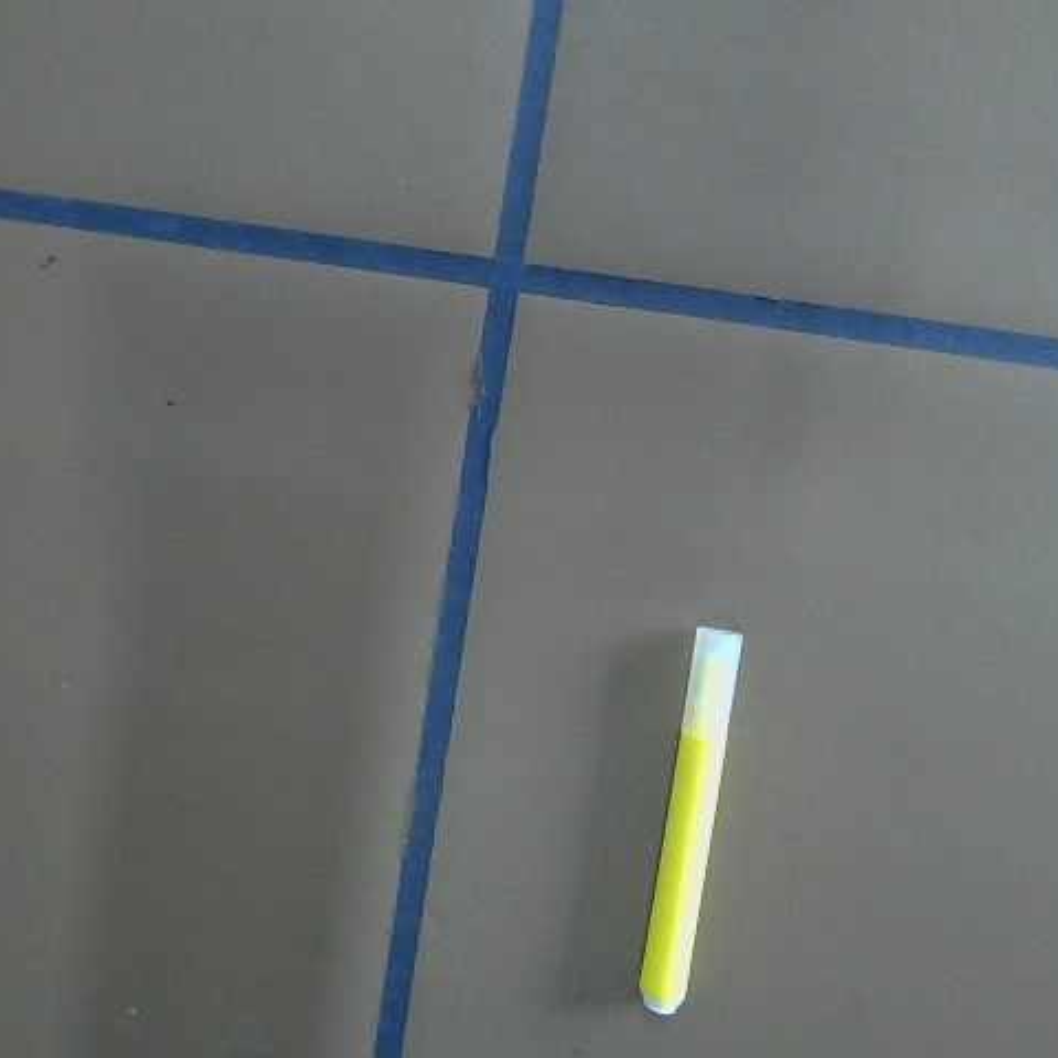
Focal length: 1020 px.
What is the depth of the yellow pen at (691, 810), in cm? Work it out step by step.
True size ≈ 13.3 cm
Edges: (659, 1012), (720, 631)
Size in the image = √((720 − 659)² + (1012 − 631)²) = 386 px
Depth = focal length × true size / size in the image = 1020 × 13.3 / 386 = 35.1 cm
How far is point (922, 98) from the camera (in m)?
0.34
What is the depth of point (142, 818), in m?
0.36
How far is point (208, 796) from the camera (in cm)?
36.4
